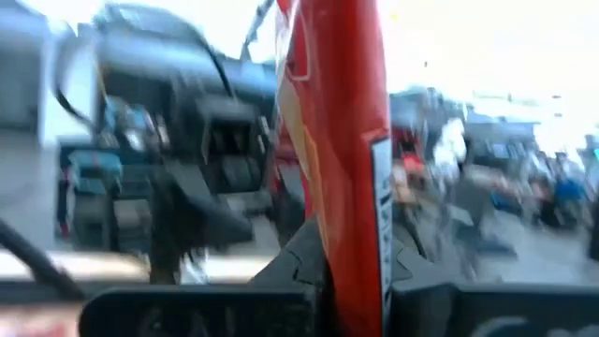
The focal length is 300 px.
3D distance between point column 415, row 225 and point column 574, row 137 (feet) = 7
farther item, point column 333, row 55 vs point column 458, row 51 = point column 458, row 51
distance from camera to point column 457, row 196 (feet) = 10
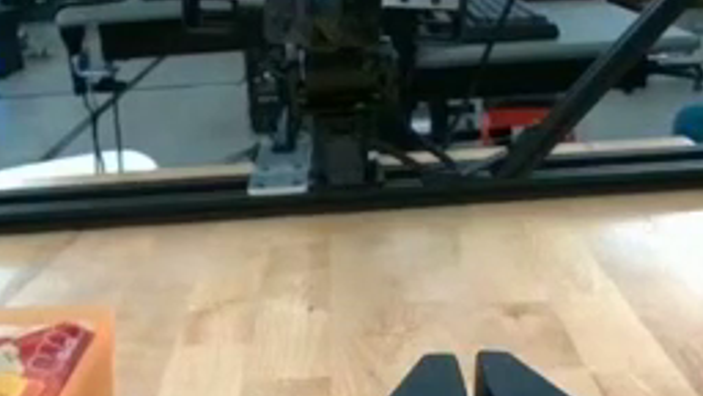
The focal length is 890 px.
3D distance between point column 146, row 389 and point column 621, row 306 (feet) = 1
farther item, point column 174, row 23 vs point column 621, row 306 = point column 174, row 23
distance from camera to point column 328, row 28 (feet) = 2
